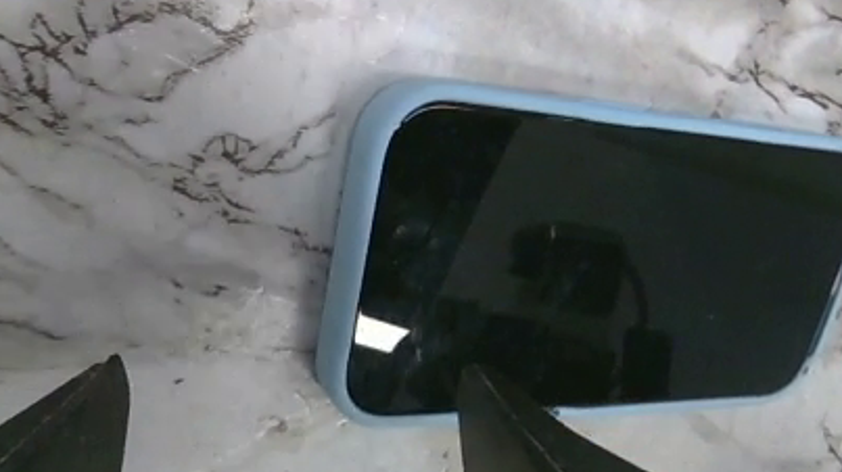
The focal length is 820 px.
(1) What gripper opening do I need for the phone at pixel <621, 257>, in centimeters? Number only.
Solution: 7.4
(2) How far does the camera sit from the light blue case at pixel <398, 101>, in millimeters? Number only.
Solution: 157
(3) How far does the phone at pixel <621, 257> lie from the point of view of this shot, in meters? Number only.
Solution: 0.190
